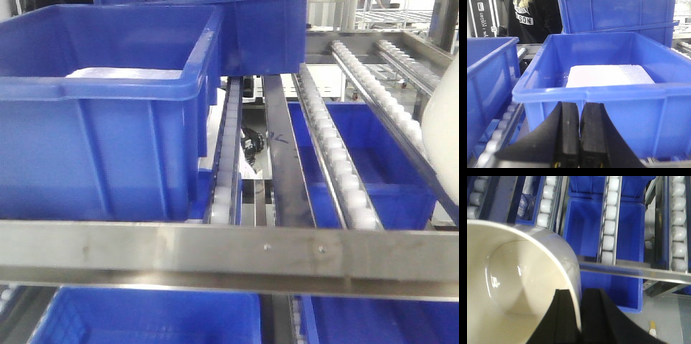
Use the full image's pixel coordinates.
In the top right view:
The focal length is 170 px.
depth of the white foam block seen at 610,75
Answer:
Looks like 20.7 in.
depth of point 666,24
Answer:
Looks like 26.3 in.
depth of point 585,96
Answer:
Looks like 10.0 in.
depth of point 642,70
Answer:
Looks like 21.5 in.
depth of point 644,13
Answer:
Looks like 26.0 in.
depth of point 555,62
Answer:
Looks like 27.2 in.
